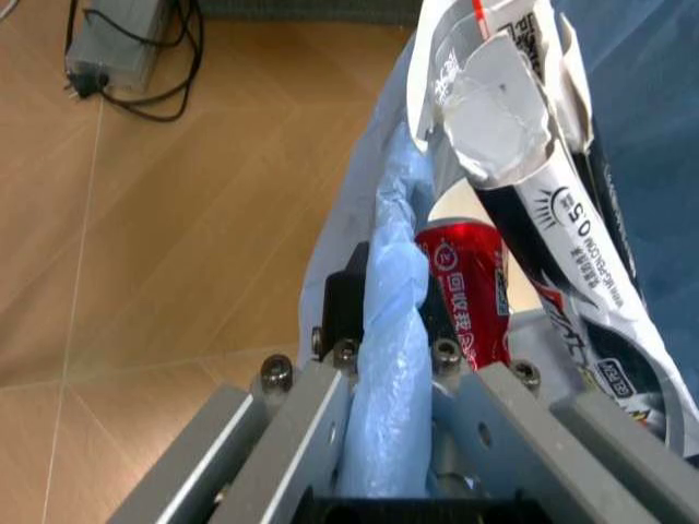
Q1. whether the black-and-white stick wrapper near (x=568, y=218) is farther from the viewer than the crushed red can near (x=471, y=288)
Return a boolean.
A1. false

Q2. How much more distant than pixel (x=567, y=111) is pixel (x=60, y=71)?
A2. 64.8 cm behind.

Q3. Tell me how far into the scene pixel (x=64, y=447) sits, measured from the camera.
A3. Close to 51.3 cm.

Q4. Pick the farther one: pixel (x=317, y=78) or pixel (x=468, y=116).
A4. Pixel (x=317, y=78) is farther.

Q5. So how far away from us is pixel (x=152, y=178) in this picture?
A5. Pixel (x=152, y=178) sits about 66.9 cm away.

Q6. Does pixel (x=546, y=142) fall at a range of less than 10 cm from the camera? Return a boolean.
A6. true

